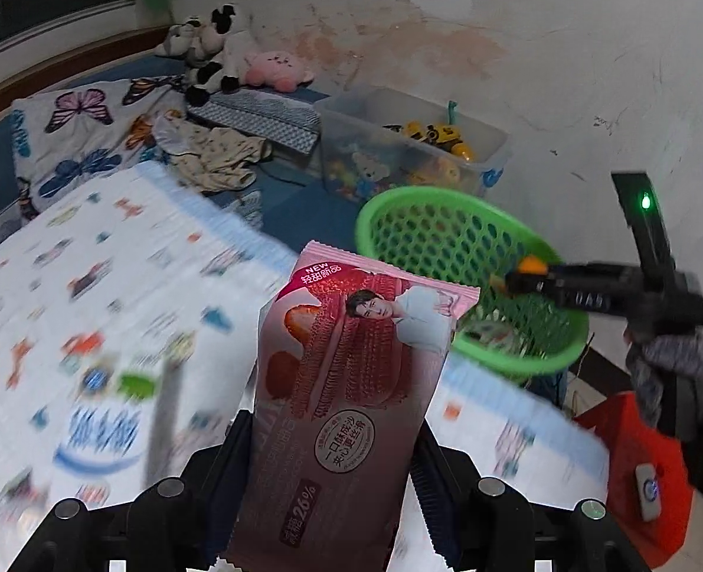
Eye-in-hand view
**How far is pixel x=481, y=215 located from pixel x=274, y=130, in cm?**
75.5 cm

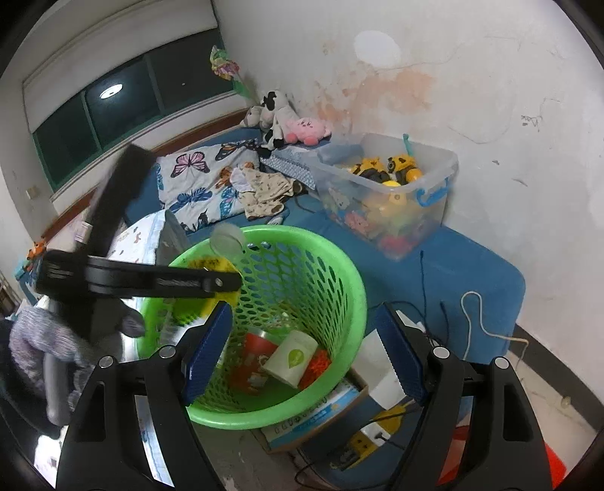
**How far is pixel x=321, y=123 located from pixel x=213, y=413, in cm?**
114.3 cm

